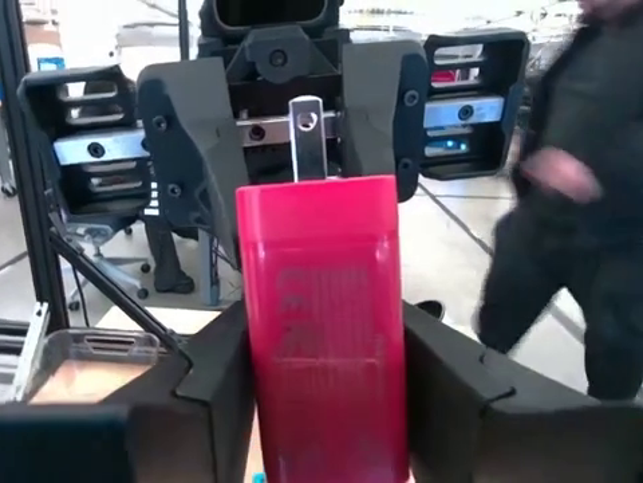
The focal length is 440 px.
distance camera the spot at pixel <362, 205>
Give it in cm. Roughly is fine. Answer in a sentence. I'd say 7cm.
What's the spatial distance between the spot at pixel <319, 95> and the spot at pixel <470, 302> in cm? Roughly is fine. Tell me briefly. About 290cm.
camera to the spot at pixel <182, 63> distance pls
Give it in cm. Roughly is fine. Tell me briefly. Somewhere near 14cm.
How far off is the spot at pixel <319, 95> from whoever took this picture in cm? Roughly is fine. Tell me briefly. 17cm from the camera.
